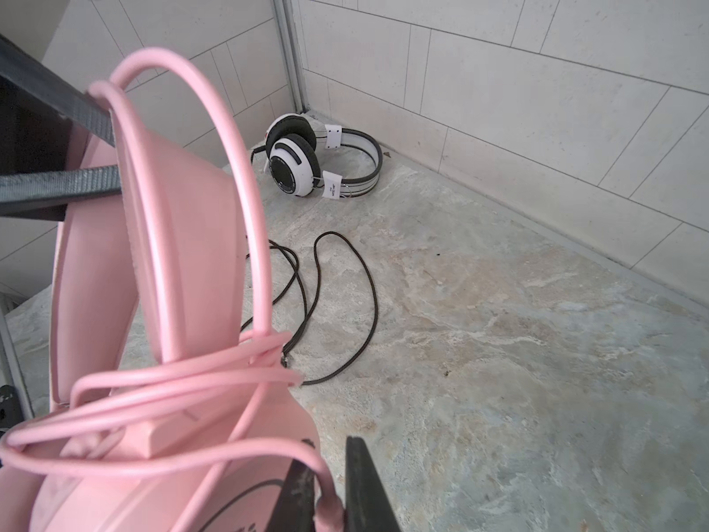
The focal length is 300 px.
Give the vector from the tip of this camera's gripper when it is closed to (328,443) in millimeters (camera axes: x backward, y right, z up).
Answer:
(-253, -24, -143)

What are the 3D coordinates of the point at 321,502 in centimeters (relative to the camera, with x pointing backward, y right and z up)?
(-7.3, -0.9, -5.7)

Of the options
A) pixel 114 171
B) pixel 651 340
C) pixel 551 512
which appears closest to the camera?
pixel 114 171

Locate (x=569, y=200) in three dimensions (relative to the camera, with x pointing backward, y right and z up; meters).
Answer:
(-0.486, 0.322, 0.090)

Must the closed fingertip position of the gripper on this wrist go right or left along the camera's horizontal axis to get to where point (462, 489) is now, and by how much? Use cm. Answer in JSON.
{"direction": "right", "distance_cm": 12.3}

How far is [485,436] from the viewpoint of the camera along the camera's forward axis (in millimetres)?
343

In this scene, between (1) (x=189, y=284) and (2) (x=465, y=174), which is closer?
(1) (x=189, y=284)

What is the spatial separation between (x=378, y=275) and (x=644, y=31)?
14.65 inches

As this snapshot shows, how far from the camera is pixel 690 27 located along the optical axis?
325mm

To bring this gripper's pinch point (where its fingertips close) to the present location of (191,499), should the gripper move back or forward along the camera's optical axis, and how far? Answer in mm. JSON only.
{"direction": "back", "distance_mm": 18}

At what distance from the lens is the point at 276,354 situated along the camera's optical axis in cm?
10.1

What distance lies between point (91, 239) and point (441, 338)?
0.381 m

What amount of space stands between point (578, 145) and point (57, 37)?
0.760m

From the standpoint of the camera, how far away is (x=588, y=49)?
0.381 m

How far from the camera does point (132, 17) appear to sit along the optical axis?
1.596ft

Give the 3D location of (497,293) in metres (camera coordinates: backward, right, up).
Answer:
(-0.444, 0.203, -0.039)

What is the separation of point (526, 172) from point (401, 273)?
9.90 inches

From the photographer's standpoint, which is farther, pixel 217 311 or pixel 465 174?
pixel 465 174

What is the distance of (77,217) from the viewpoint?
141mm

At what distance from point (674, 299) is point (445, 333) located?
304 mm

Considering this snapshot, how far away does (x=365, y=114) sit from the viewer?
0.673 metres

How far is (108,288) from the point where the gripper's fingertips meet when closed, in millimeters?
156

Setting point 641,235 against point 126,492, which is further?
point 641,235

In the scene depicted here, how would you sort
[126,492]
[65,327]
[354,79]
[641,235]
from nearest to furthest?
1. [126,492]
2. [65,327]
3. [641,235]
4. [354,79]

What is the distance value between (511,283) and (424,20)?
15.33 inches

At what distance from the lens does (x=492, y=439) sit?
1.119ft

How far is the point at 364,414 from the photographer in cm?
36.0
